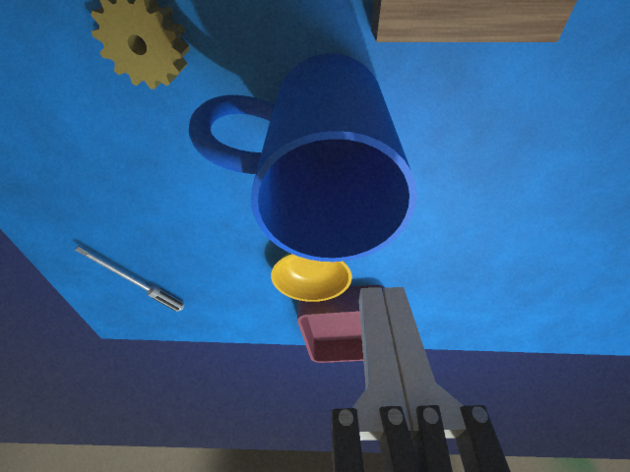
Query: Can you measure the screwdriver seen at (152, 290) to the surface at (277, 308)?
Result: 138 mm
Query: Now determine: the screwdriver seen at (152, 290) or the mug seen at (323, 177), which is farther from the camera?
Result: the screwdriver
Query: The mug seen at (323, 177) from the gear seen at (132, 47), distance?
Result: 129 mm
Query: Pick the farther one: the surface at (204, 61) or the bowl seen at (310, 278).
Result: the bowl seen at (310, 278)
